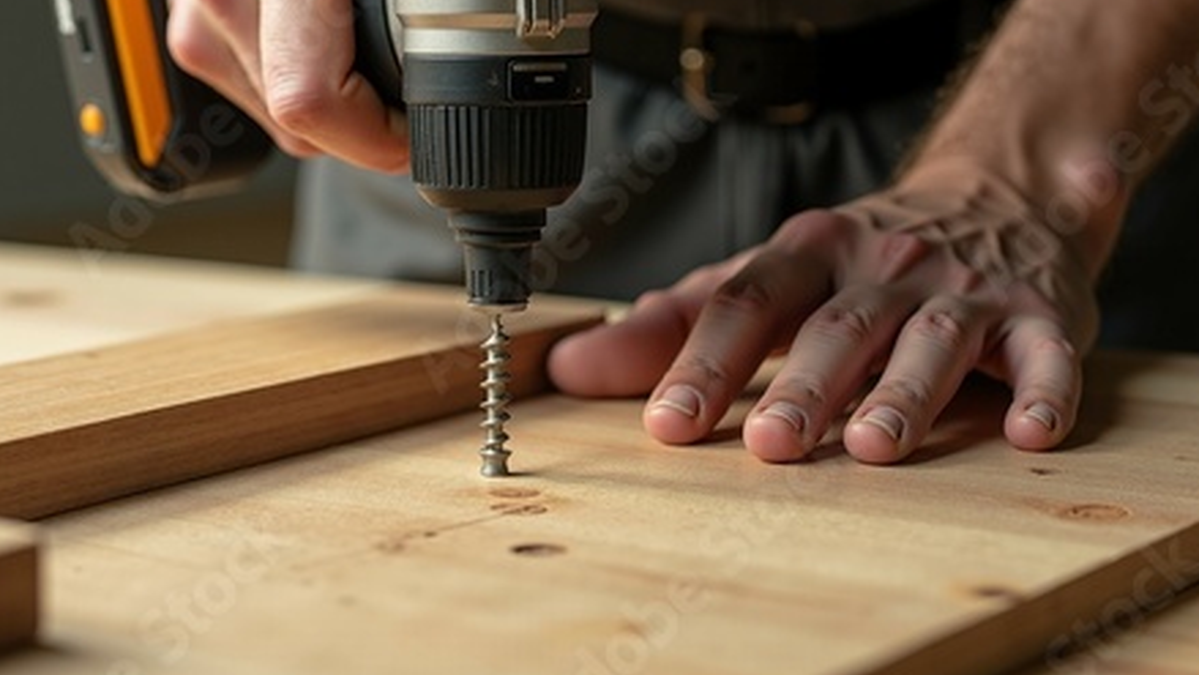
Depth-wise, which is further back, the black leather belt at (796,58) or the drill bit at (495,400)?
The black leather belt.
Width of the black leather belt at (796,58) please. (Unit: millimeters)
35 millimeters.
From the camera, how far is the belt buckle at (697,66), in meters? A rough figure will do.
1.24 meters.
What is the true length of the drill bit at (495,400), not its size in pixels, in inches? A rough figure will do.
2 inches.
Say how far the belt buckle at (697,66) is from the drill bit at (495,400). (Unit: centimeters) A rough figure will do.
35 centimeters.
